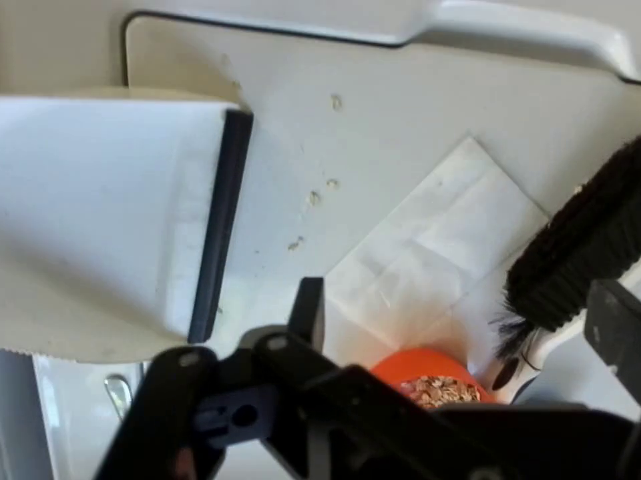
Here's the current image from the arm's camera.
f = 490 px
- What's the depth to the black-bristled white brush? Round it. Answer n/a if you can't see it.
- Approx. 0.32 m.
- Is the spot at pixel x=65, y=235 further away from the camera than the spot at pixel x=376, y=424? (Y/N)
- Y.
- Please tell me whether the spot at pixel x=626, y=201 or the spot at pixel x=100, y=357 is farther from the camera.
- The spot at pixel x=100, y=357.
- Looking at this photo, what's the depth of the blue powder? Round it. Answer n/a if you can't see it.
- n/a
